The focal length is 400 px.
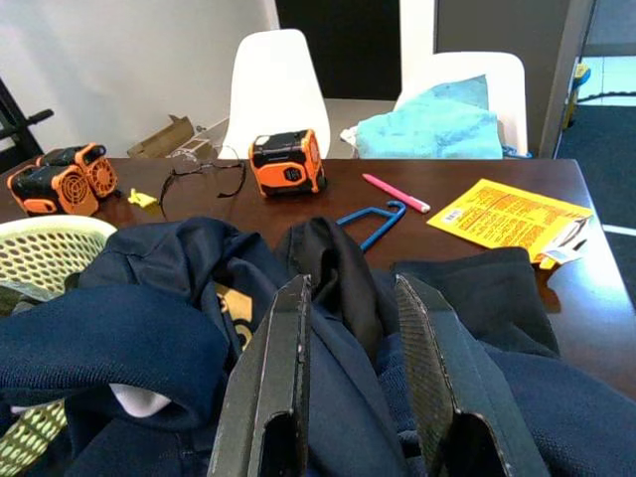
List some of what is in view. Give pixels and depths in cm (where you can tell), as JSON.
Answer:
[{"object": "blue hanger", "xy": [376, 221]}, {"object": "yellow paper", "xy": [506, 214], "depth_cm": 45.8}, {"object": "pink pen", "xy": [397, 192], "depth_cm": 53.4}]

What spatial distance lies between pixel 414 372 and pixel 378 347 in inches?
5.64

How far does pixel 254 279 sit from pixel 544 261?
0.276m

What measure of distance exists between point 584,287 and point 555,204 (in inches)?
5.03

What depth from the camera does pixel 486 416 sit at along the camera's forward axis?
6.4 centimetres

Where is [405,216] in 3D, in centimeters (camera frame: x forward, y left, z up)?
(49.7, -10.8, 2.1)

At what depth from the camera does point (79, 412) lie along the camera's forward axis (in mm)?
221

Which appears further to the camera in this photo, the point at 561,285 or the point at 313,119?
the point at 313,119

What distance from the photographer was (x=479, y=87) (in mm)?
891

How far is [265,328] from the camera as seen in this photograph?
0.273 ft

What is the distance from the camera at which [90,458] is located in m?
0.202

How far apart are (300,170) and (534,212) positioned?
0.942 ft

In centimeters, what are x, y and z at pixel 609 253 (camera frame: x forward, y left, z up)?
(38.8, -28.0, -2.0)

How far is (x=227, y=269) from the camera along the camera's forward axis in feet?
0.808

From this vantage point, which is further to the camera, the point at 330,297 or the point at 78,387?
the point at 330,297

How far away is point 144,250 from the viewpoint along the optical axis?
0.245 metres

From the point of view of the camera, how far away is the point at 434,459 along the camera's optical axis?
7.2 cm

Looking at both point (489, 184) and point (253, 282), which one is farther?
point (489, 184)
